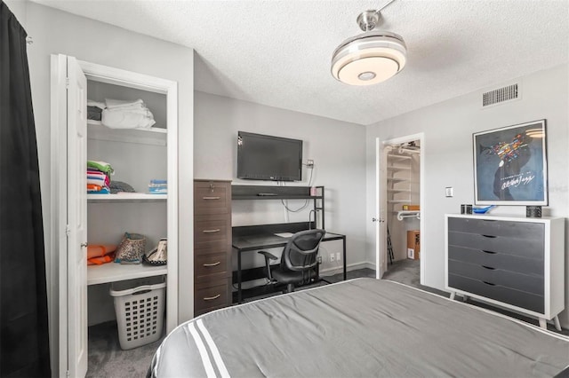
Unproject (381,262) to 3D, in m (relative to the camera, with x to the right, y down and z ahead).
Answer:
(1.38, 1.04, 3.65)

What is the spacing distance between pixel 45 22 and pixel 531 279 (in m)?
4.24

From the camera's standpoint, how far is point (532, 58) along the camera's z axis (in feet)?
7.56

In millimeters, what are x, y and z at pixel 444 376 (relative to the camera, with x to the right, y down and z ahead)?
(538, 634, 867)

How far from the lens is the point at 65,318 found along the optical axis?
4.87 feet

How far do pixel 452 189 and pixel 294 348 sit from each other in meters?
3.08

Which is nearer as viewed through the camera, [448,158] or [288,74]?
[288,74]

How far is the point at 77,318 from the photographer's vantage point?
5.08 feet

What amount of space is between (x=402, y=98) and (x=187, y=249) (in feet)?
10.0

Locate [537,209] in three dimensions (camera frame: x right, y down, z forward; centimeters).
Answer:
(236, 19, 240)

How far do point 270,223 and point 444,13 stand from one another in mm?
2769

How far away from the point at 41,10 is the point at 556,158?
4.34 meters

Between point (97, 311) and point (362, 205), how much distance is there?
149 inches

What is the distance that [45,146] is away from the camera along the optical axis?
64.2 inches

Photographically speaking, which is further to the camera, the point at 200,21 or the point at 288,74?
the point at 288,74

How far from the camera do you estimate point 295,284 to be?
2797 millimetres

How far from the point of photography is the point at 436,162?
3.42 metres

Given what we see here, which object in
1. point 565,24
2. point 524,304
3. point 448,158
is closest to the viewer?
point 565,24

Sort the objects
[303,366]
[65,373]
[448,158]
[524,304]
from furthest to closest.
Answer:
[448,158] → [524,304] → [65,373] → [303,366]

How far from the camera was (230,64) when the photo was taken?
8.03 ft

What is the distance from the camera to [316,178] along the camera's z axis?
3977mm

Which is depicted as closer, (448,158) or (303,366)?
(303,366)

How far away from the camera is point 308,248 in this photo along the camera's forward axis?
267cm
